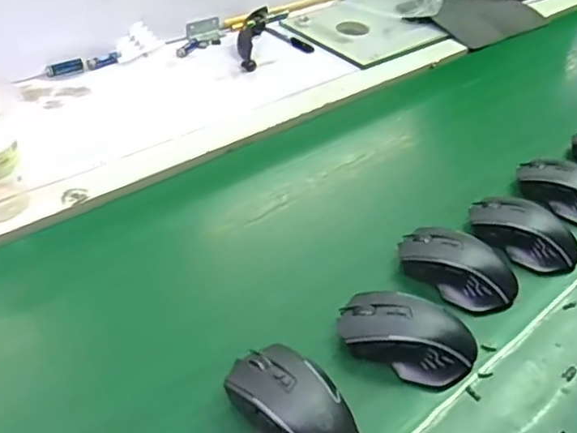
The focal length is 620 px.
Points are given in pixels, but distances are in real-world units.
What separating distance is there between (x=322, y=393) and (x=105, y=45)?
629 millimetres

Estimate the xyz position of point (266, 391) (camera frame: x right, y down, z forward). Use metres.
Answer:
(-0.015, 0.126, 0.474)

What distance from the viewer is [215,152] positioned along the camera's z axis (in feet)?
2.487

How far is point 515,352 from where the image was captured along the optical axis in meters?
0.537

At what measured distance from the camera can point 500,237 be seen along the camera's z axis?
628 millimetres

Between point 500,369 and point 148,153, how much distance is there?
0.469 metres

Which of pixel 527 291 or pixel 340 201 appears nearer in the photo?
pixel 527 291

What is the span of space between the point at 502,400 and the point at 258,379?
0.644 ft

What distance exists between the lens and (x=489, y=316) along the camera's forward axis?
58.1 centimetres

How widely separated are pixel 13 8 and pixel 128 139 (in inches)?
8.77

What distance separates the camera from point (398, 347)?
0.521 m

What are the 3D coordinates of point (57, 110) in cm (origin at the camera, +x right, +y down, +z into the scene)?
(-28.9, -13.6, 81.5)

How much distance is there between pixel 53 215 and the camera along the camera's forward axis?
2.181 ft

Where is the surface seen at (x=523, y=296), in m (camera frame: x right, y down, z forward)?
(0.232, 0.078, 0.604)

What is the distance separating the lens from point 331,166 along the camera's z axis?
741 mm

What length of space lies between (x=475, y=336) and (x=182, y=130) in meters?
0.466

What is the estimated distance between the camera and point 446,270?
58.5 cm

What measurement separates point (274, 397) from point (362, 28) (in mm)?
729

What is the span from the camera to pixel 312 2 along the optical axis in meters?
1.082
